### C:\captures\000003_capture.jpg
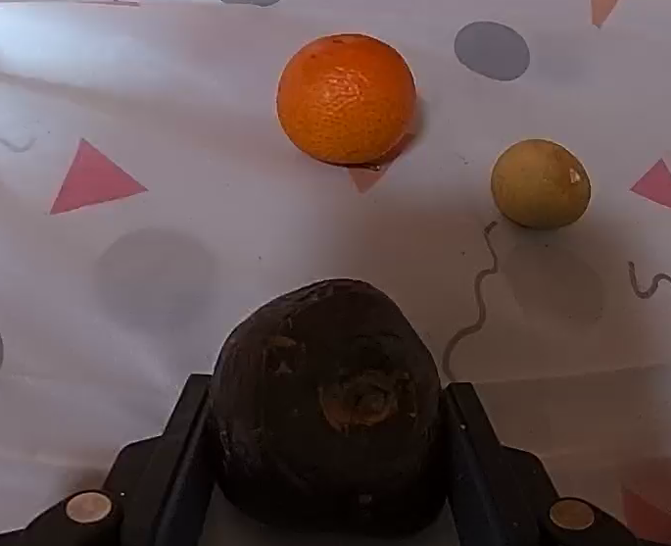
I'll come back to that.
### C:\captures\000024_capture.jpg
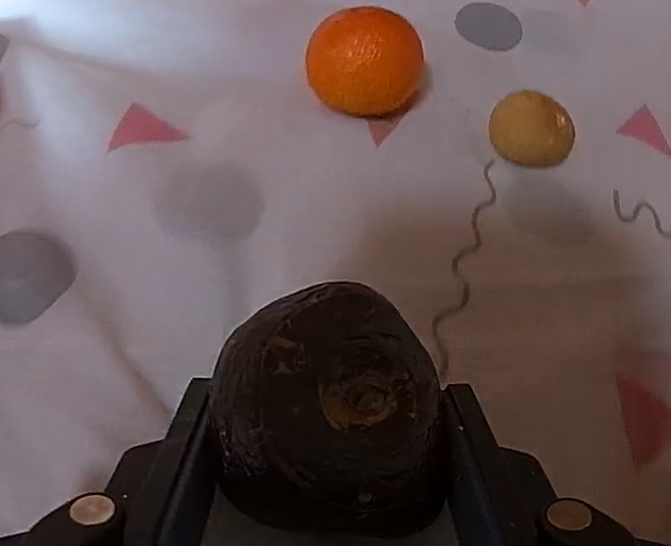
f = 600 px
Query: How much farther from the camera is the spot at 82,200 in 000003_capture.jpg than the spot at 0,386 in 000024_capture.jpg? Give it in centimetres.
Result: 2.8 centimetres
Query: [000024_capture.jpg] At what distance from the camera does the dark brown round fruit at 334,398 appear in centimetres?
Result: 10.0 centimetres
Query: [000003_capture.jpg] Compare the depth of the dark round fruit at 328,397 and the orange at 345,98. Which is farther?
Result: the orange
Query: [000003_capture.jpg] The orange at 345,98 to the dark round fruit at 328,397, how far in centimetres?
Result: 8.8 centimetres
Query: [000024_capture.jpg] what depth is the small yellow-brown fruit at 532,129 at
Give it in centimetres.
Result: 18.2 centimetres
